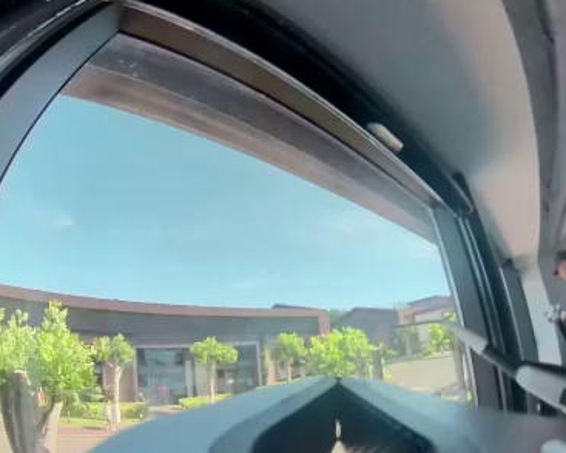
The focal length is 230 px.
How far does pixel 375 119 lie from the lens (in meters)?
0.291

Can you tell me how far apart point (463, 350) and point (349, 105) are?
2.044 feet

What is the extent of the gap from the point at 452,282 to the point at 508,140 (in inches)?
16.35

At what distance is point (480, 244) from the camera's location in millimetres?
470

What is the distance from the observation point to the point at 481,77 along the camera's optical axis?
31.9 centimetres

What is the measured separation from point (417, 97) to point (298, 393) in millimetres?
507

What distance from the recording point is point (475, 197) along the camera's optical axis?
65.2 cm

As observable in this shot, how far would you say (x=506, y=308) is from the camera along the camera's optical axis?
14.87 inches

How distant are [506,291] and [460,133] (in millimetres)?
414

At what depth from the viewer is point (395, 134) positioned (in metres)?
0.316

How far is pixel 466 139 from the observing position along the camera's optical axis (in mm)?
453

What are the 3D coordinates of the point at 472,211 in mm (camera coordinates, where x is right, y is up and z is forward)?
(505, 59, 507)

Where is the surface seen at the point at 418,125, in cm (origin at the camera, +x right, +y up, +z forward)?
(28.0, 23.0, 44.0)

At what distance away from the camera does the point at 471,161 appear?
51.3 cm

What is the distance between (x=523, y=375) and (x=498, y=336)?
335mm

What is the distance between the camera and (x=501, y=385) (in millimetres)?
310

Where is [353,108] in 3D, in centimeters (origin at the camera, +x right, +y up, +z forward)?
(8.2, 15.0, 27.2)
